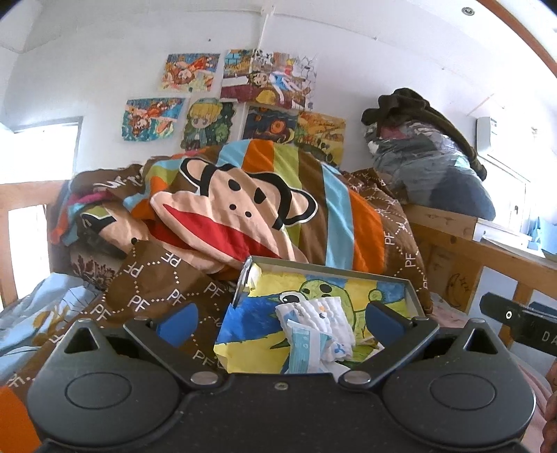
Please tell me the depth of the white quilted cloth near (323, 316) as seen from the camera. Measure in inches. 16.4 inches
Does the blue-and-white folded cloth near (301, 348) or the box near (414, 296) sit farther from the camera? The box
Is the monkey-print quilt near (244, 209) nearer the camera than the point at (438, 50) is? Yes
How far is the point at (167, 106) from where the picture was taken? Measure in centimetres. 122.8 centimetres
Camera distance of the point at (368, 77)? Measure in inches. 50.1 inches
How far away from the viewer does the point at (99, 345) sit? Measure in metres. 0.062 metres
